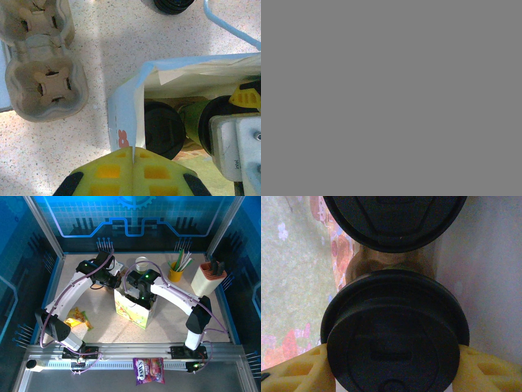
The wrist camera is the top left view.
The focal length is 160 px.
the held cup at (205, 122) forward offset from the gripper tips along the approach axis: 0.098 m
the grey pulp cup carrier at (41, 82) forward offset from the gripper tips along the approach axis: 0.176 m
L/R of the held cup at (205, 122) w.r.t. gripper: right
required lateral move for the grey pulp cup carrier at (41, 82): left
